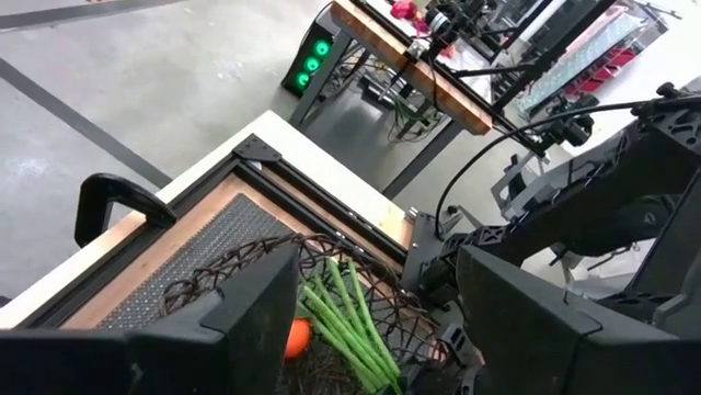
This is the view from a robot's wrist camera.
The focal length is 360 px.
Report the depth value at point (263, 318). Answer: Approximately 74 mm.
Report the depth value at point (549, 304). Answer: Approximately 68 mm.
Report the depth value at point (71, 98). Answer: Approximately 1446 mm.
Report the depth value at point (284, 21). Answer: Approximately 2942 mm.
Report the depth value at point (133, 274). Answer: Approximately 365 mm.
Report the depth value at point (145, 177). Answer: Approximately 1406 mm.
